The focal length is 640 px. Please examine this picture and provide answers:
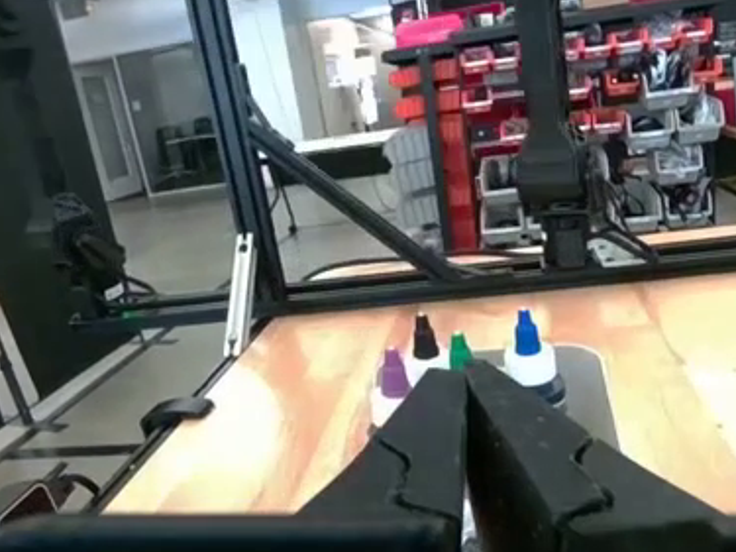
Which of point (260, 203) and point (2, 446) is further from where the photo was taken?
point (2, 446)

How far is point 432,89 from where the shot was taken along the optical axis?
246.5 cm

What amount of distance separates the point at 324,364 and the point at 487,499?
54.2 cm

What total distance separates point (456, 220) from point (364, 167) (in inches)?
50.46

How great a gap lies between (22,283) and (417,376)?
8.545 ft

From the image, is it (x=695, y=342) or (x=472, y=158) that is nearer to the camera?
(x=695, y=342)

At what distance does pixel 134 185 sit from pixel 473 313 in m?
4.609

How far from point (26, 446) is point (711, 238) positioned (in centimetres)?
248.0

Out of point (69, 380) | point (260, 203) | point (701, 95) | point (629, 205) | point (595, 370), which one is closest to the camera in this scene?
point (595, 370)

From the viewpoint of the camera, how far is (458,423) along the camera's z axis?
0.080 meters

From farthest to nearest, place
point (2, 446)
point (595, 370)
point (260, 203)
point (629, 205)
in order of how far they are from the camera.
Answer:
point (2, 446), point (629, 205), point (260, 203), point (595, 370)

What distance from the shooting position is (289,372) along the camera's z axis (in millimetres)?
616

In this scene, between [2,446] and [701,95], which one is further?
[2,446]

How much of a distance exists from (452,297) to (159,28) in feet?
14.713

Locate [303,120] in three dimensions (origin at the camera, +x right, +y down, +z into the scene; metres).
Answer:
(-0.468, -1.134, 4.682)

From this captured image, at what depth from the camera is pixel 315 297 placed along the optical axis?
2.532 feet

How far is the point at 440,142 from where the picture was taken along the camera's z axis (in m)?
2.491

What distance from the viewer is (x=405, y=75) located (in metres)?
2.614

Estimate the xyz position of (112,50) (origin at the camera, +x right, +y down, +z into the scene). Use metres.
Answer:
(-1.822, -1.618, 4.627)

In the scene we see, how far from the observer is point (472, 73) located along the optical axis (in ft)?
7.714

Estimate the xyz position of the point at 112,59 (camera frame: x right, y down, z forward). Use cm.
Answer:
(-182.5, -155.0, 463.5)

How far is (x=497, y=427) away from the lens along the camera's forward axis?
3.13 inches

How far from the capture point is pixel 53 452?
7.655ft
